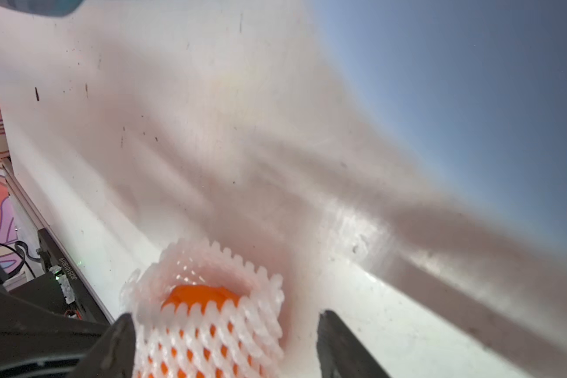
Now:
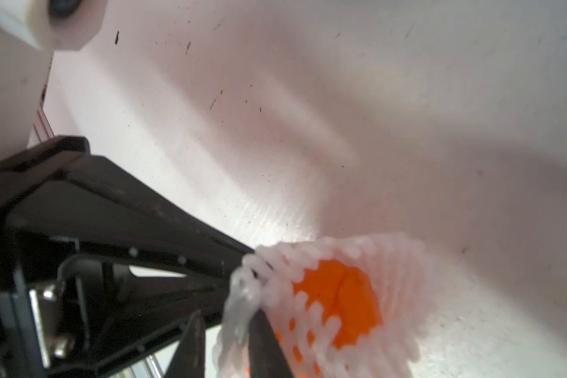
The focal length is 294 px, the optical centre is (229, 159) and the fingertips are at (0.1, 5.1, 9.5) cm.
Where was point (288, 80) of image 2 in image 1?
[167, 104]
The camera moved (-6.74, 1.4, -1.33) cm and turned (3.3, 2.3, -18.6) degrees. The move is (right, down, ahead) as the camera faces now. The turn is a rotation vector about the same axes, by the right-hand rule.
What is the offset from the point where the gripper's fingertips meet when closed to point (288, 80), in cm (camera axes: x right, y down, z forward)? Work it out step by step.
In image 1: (167, 104)
Lens distortion: small
With the camera's turn undone = (167, 104) rotated by (-3.3, -2.3, 18.6) degrees = (174, 102)
Shift in x = 174 − 288 = -114 px
Pixels from centre = 174 − 229 = -55 px
Depth = (focal length × move right − pixels from centre × move ahead) ÷ shift = (294 × (-6.74) − (-55) × (-1.33)) ÷ (-114) = (-1981.56 − 73.15) ÷ (-114) = -2054.71 ÷ (-114) = 18.0 cm
Right of the camera ≈ 3.6 cm
Down from the camera ≈ -4.5 cm
From the fingertips = (right, down, depth) − fingertips = (3.6, -4.5, 18.0) − (0.1, 5.1, 9.5) = (3.5, -9.6, 8.5) cm
Would closing now pinch that exact spot? no
